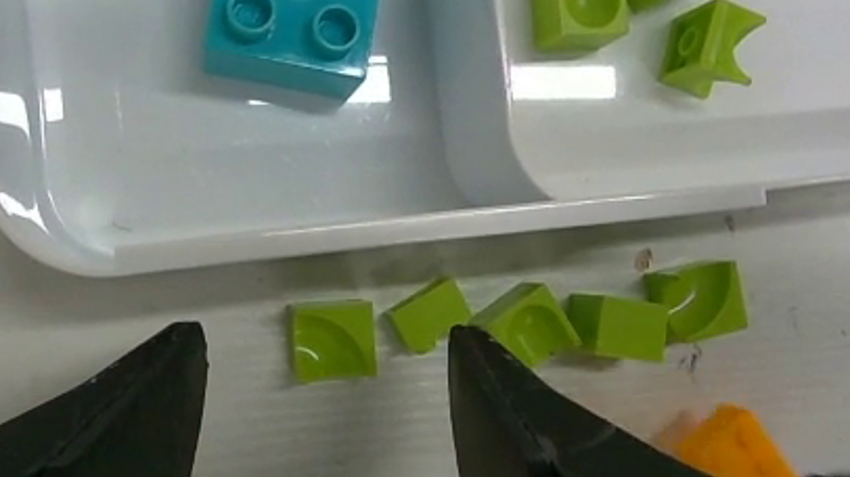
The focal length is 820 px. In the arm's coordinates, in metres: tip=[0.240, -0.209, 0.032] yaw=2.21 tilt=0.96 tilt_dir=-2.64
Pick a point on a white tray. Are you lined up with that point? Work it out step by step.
White tray: pixel (124, 164)
Spot straight below the gripper: (323, 339)
Offset right in the picture ≈ -0.040 m
Offset up in the picture ≈ 0.036 m
Picture right, in the arm's axes = (cos(yaw), sin(yaw)) = (cos(2.21), sin(2.21)) = (-0.597, 0.803)
Picture up, in the arm's axes = (-sin(yaw), cos(yaw)) = (-0.803, -0.597)
Move = offset right * picture right + offset up * picture up = -0.040 * (-0.597, 0.803) + 0.036 * (-0.803, -0.597) = (-0.005, -0.054) m
Goal = tip + move = (0.240, -0.209) + (-0.005, -0.054) = (0.235, -0.263) m
Length of the move = sqrt((-0.005)^2 + (-0.054)^2) = 0.054 m
Lined up (within 0.02 m)? 0.054 >= 0.02, so no
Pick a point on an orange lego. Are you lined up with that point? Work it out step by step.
Orange lego: pixel (729, 446)
Spot straight below the gripper: (323, 339)
Offset right in the picture ≈ 0.092 m
Offset up in the picture ≈ -0.025 m
Picture right, in the arm's axes = (cos(yaw), sin(yaw)) = (cos(2.21), sin(2.21)) = (-0.597, 0.803)
Picture up, in the arm's axes = (-sin(yaw), cos(yaw)) = (-0.803, -0.597)
Move = offset right * picture right + offset up * picture up = 0.092 * (-0.597, 0.803) + (-0.025) * (-0.803, -0.597) = (-0.035, 0.089) m
Goal = tip + move = (0.240, -0.209) + (-0.035, 0.089) = (0.205, -0.120) m
Length of the move = sqrt((-0.035)^2 + 0.089^2) = 0.096 m
Lined up (within 0.02 m)? 0.096 >= 0.02, so no
